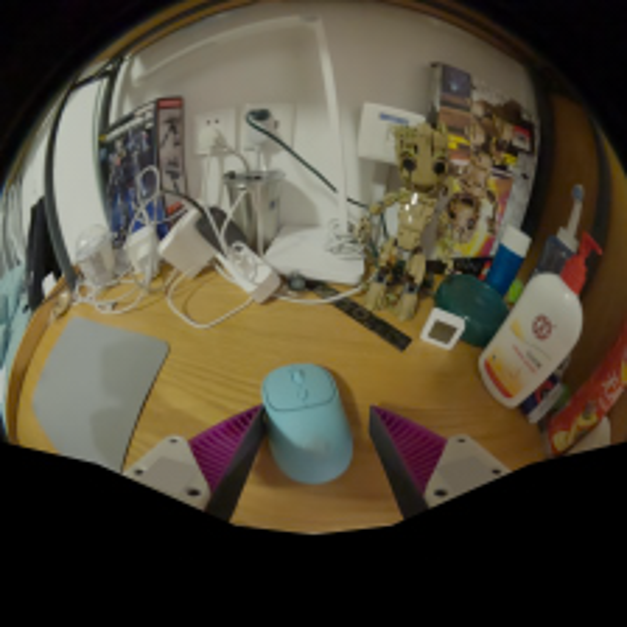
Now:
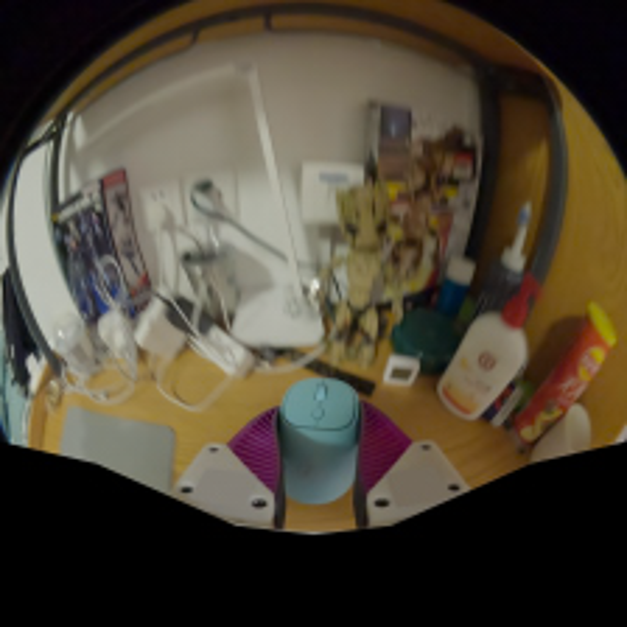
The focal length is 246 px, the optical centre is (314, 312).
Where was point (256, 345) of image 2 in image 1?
[286, 272]
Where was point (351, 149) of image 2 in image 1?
[413, 102]
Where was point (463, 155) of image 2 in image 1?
[521, 129]
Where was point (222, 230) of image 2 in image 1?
[273, 160]
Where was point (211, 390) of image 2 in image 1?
[225, 311]
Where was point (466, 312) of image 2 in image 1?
[514, 293]
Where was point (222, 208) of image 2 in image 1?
[276, 137]
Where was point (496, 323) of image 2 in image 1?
[555, 282]
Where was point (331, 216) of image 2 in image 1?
[388, 155]
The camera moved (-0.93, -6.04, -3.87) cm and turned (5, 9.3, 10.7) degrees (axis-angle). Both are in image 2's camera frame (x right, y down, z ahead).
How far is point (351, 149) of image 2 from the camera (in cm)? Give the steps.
Match in image 1: (413, 102)
Lens distortion: too large to triangulate
Estimated depth ~ 31.9 cm
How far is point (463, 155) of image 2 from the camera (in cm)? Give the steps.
Match in image 1: (521, 129)
Lens distortion: too large to triangulate
Estimated depth ~ 25.9 cm
